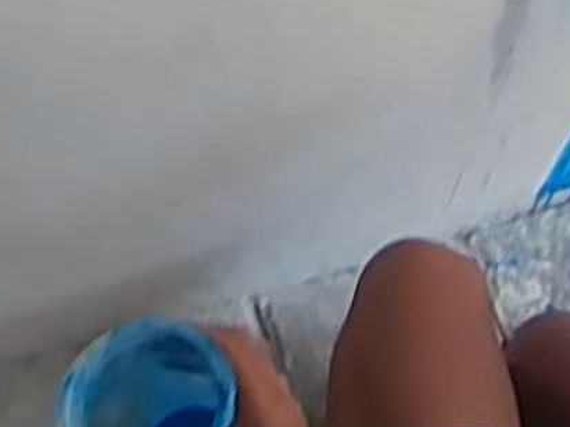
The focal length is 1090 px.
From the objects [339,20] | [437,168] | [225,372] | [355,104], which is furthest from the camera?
[437,168]

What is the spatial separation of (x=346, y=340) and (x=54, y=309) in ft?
0.91

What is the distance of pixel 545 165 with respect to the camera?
0.99 meters

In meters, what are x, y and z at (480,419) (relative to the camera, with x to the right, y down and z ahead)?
(0.138, 0.145, 0.762)

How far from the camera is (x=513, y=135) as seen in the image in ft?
2.92

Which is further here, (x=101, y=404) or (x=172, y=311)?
(x=172, y=311)

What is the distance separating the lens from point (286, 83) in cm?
70.2

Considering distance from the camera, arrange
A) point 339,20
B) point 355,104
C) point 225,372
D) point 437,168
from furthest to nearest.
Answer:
point 437,168
point 355,104
point 339,20
point 225,372

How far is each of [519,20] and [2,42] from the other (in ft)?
1.07

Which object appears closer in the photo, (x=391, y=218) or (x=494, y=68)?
(x=494, y=68)

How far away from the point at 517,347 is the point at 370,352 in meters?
0.23

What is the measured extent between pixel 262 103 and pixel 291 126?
37 millimetres

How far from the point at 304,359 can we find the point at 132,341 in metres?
0.44

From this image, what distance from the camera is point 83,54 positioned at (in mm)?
617

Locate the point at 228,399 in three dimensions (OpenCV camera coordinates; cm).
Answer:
(-3.0, 9.7, 56.6)

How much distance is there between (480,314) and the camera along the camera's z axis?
2.625 feet

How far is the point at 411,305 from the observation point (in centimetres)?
80.5

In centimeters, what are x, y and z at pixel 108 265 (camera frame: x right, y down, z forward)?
(-14.6, 4.3, 90.6)

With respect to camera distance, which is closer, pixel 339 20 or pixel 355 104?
pixel 339 20

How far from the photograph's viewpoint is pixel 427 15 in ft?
2.19

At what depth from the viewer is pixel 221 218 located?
878 millimetres

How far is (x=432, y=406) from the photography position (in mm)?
770

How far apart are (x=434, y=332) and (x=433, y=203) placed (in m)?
0.21
